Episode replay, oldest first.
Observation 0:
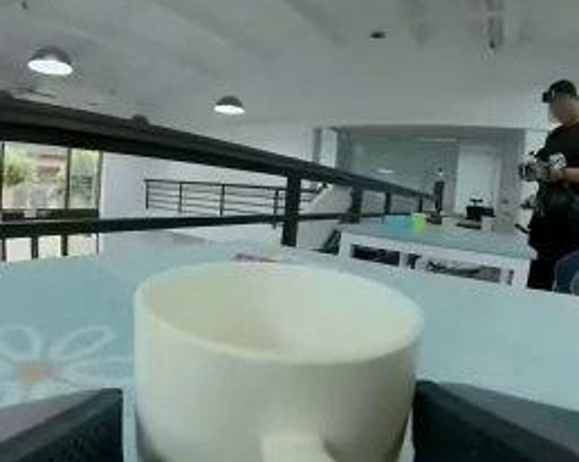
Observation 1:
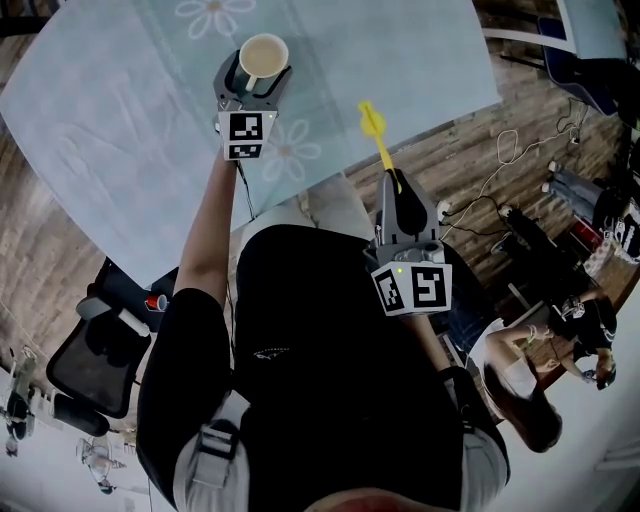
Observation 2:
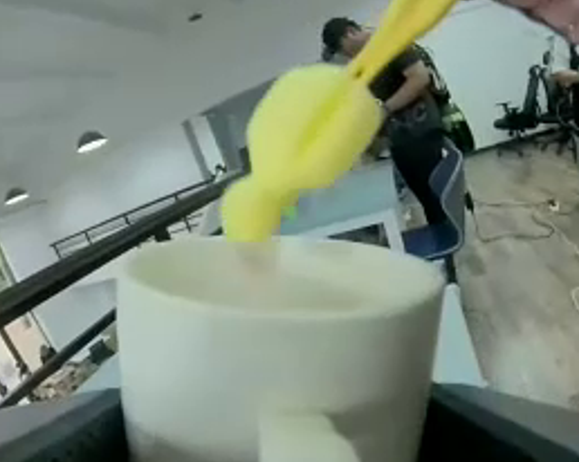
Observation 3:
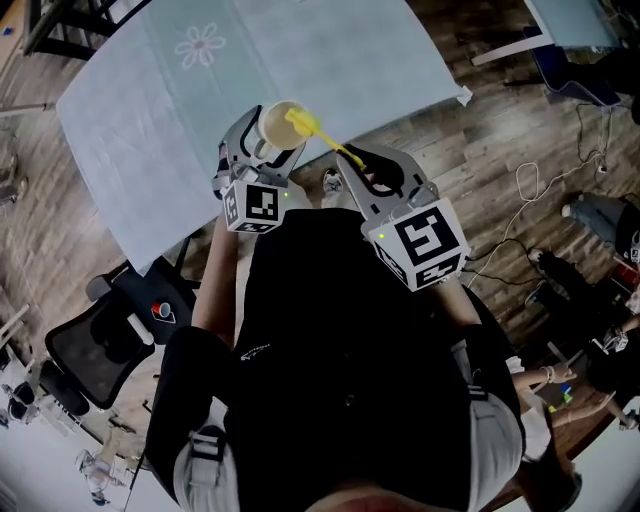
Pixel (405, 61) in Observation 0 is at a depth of 506.4 cm.
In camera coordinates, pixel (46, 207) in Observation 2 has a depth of 615.9 cm.
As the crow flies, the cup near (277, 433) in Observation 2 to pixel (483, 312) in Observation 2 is 183.0 cm.
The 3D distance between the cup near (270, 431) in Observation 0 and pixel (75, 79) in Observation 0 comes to 735.6 cm.
